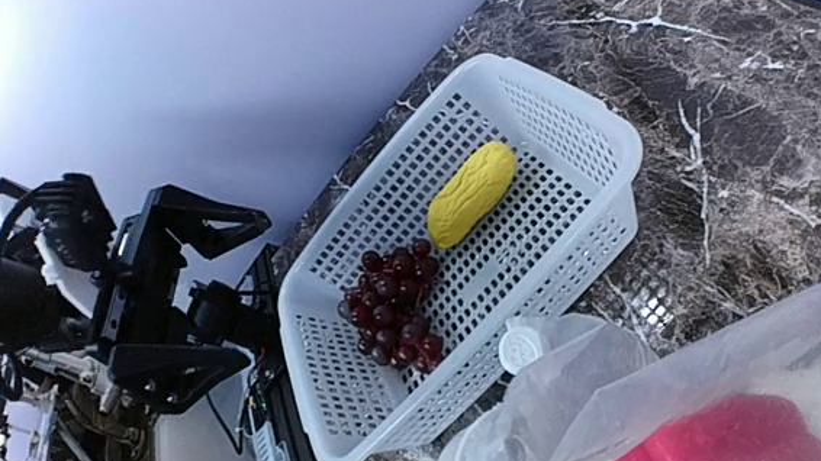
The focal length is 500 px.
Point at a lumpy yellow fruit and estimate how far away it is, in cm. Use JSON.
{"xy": [479, 186], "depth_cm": 46.9}
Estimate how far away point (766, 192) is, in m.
0.32
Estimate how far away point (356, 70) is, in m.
0.73
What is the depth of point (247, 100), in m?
0.69
